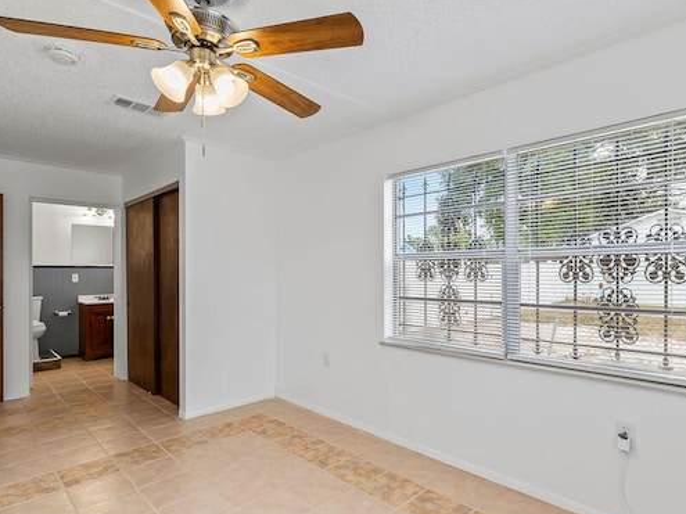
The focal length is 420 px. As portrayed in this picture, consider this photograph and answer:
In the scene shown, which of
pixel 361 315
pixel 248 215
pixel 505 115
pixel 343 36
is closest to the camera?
pixel 343 36

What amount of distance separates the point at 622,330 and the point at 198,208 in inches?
127

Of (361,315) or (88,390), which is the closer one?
(361,315)

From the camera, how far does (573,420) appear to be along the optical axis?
2.16 m

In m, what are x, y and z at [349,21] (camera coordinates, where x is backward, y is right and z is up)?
(-1.33, 0.02, 0.74)

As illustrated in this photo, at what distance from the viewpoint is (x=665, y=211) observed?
6.40 feet

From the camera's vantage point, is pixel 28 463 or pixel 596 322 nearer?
pixel 596 322

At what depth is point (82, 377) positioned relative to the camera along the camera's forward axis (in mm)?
4955

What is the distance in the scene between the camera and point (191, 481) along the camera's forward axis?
8.20 ft

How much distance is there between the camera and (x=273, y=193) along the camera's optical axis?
426 centimetres

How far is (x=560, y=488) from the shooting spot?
2.19 m

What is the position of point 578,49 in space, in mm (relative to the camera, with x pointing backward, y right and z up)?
(-2121, 1199, 1054)

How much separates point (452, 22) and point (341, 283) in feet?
7.00

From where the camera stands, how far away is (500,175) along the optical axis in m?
2.57

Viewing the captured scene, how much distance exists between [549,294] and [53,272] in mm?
6417

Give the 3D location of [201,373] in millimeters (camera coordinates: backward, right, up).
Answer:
(-3664, -1239, -1027)

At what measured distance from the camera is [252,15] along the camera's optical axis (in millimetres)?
1865

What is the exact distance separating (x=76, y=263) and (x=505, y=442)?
6.26m

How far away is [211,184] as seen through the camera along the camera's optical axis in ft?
12.4

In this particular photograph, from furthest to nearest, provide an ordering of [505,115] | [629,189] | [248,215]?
[248,215]
[505,115]
[629,189]

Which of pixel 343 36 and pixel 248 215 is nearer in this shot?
pixel 343 36

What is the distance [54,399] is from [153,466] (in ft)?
6.93

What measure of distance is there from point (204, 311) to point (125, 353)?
5.94ft
